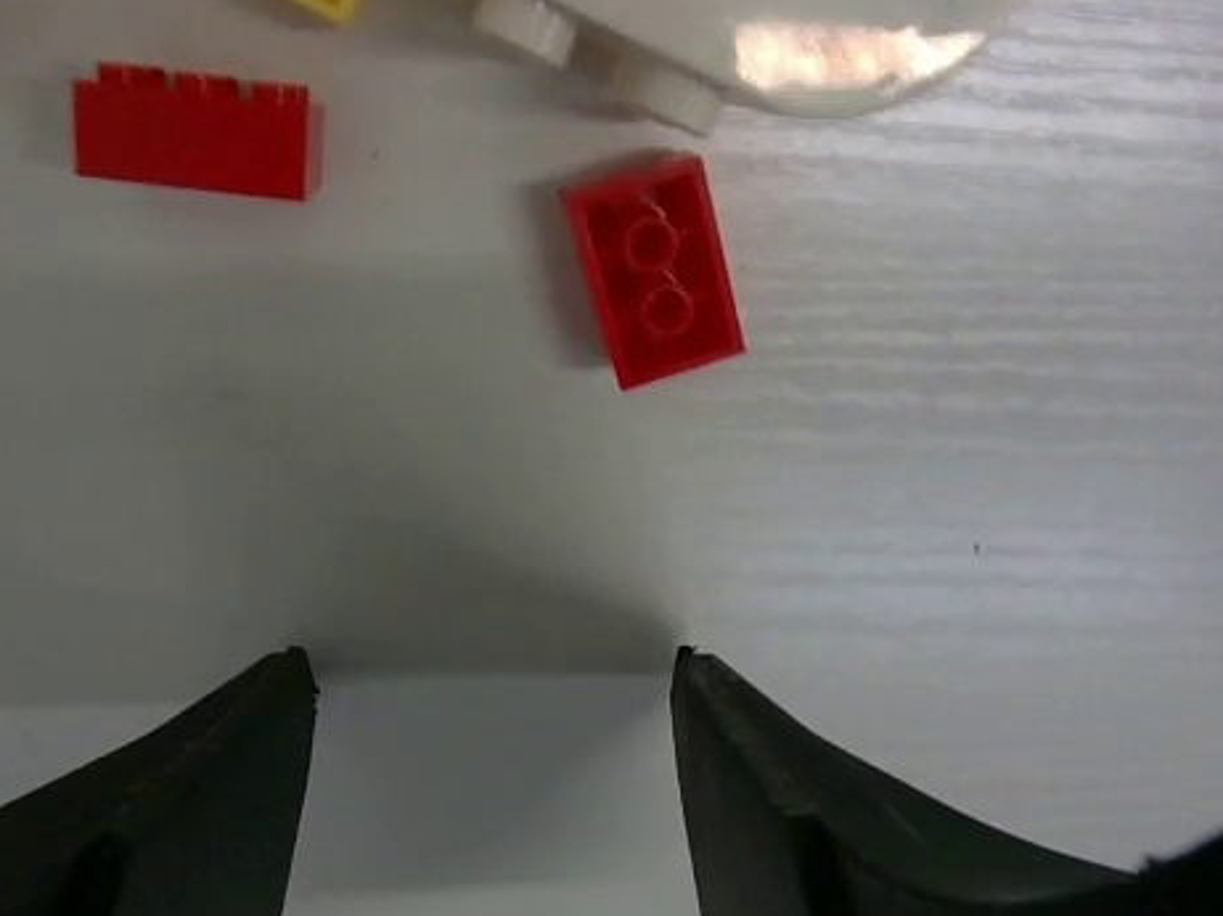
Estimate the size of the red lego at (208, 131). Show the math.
True size ≈ 2.5 cm
Opposite edges: (74, 117), (321, 144)
Size in the image = √((321 − 74)² + (144 − 117)²) = 248 px
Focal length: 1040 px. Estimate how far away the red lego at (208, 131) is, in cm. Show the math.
Distance from the camera = focal length × true size / size in the image = 1040 × 2.5 / 248 = 10.5 cm
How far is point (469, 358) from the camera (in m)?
0.134
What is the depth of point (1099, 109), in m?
0.126
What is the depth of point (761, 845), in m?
0.093
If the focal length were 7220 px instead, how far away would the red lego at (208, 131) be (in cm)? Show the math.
Distance from the camera = focal length × true size / size in the image = 7220 × 2.5 / 248 = 72.8 cm
